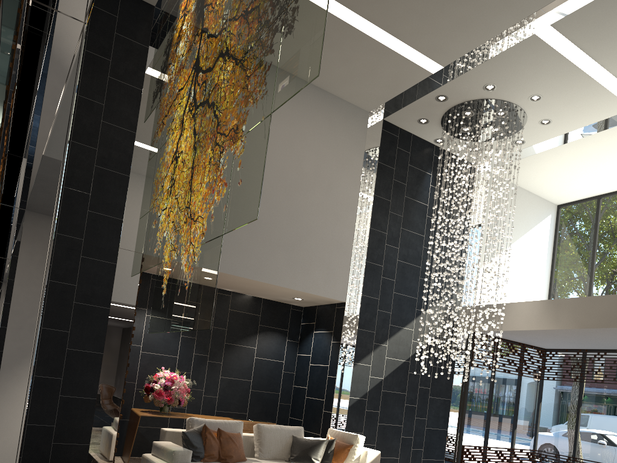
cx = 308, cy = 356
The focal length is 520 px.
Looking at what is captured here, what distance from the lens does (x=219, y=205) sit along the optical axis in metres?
3.18

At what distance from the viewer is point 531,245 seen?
35.3ft

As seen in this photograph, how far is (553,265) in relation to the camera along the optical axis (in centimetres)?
1111

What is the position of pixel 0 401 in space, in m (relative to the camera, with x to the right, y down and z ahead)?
(-1.22, 0.18, 2.05)

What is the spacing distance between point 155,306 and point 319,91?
5471mm

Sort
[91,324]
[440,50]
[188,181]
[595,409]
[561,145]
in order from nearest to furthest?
[188,181], [91,324], [440,50], [561,145], [595,409]

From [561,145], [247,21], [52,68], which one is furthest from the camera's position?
[561,145]

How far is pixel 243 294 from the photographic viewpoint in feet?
28.7

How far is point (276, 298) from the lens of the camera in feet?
28.9

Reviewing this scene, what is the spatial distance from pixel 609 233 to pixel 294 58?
9736 millimetres

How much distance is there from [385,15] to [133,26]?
10.2 feet

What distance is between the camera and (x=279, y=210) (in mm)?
7617

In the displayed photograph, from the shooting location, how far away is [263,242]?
7.48 m

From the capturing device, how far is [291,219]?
25.3 ft

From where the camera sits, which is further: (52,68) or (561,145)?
(561,145)

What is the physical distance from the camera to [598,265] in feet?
33.8

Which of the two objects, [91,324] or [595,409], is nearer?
[91,324]

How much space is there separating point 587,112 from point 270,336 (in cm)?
595

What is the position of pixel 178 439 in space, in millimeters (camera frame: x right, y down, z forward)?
(-1523, 977, 6092)

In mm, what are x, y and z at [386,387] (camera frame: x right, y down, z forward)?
(1316, 522, 8761)

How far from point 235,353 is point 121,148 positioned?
3572 millimetres

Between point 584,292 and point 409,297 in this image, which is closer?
point 409,297

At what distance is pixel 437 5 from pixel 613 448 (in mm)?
7937
